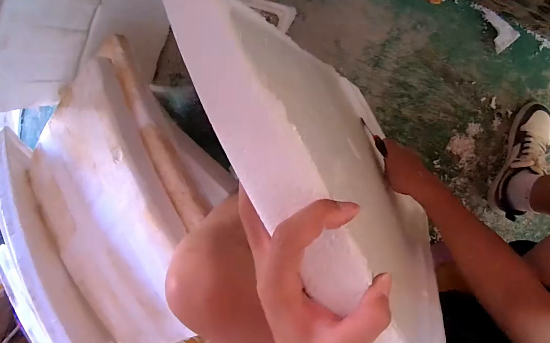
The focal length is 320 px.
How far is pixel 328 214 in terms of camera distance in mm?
172

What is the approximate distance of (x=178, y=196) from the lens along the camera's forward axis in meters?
0.567

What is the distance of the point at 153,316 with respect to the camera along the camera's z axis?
0.582m

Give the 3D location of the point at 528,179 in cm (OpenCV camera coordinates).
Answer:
(49.2, -0.1, 48.5)

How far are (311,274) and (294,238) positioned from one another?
0.121ft

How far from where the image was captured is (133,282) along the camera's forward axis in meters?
0.581

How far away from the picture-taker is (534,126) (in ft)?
1.681

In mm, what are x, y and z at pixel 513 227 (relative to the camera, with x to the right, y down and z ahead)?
(578, 126, 614)

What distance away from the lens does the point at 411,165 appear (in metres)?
0.505

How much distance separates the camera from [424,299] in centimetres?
32.7

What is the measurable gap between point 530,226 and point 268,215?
741mm

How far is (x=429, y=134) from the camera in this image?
2.224 feet

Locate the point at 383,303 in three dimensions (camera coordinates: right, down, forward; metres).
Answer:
(0.064, 0.081, 0.174)

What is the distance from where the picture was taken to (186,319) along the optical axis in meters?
0.339
